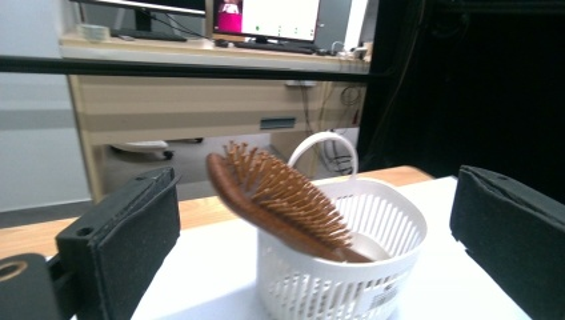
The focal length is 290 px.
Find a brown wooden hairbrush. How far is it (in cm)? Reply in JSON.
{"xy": [265, 191], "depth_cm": 18.3}
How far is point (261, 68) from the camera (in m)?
1.110
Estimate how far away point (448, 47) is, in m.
1.334
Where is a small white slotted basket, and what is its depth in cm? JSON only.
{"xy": [311, 287], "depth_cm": 21.9}
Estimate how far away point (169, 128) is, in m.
1.350
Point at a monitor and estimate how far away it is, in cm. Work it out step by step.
Pixel: (279, 20)
Edges: (213, 21), (316, 21)
Apparent size = 316 − 213 = 103 px
Actual size ≈ 60.4 cm
Distance from the camera = focal length × actual size ÷ apparent size = 290 × 60.4 ÷ 103 = 170.1 cm
